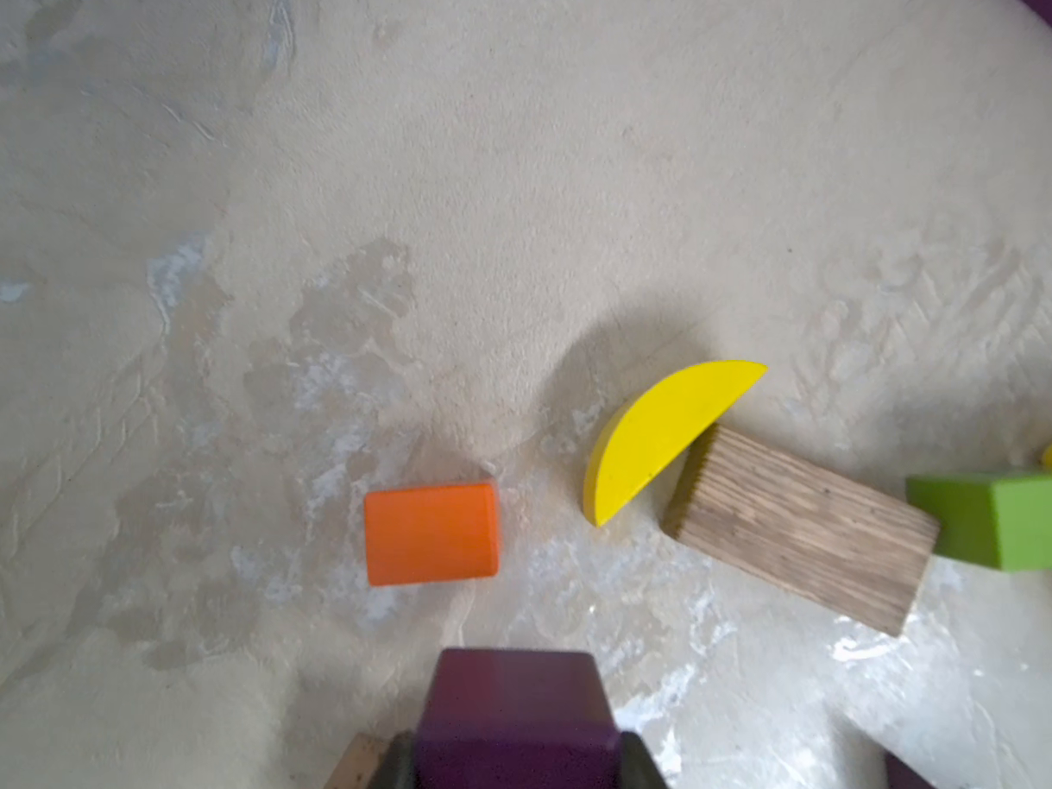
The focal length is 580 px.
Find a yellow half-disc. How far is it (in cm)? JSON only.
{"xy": [658, 438], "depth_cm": 13.0}
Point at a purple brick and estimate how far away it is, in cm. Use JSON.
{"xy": [515, 733], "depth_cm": 8.3}
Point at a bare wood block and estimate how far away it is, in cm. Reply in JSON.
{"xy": [803, 527], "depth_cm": 13.7}
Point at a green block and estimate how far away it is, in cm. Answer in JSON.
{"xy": [1023, 520], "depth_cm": 12.5}
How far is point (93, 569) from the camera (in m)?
0.15
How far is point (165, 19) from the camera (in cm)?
15.4
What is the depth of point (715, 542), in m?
0.14
